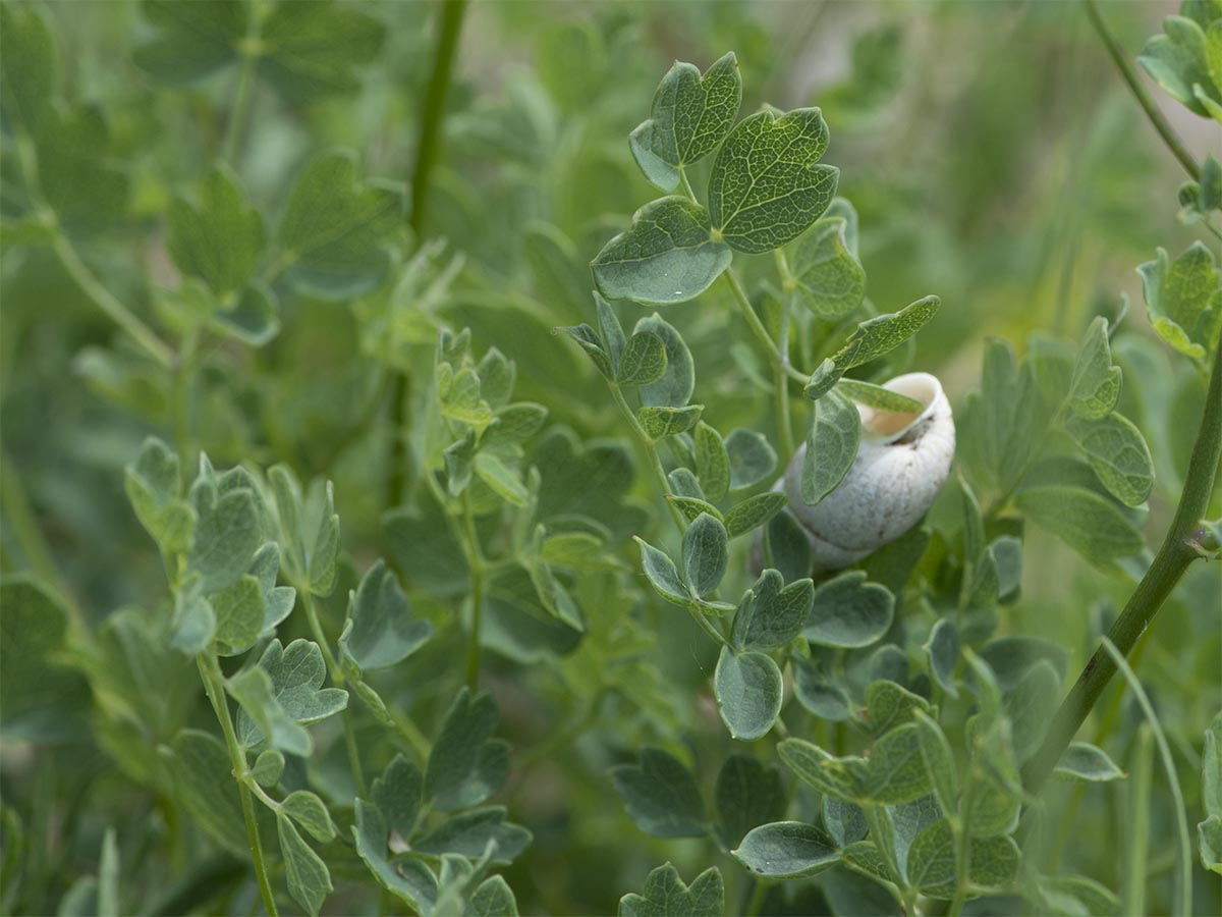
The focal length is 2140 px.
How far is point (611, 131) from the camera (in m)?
0.414
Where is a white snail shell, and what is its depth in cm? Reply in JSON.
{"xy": [876, 478], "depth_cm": 27.1}
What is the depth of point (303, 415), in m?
0.376
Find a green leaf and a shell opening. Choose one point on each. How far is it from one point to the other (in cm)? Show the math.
Green leaf: at (770, 179), depth ≈ 25.4 cm
Shell opening: at (902, 420), depth ≈ 28.3 cm
Difference in the image plane ≈ 3.4 cm
Depth difference = 28.3 - 25.4 = 2.9 cm
Straight-line distance = √(difference in the image plane² + depth difference²) = √(3.4² + 2.9²) = 4.5 cm
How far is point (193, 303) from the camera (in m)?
0.322
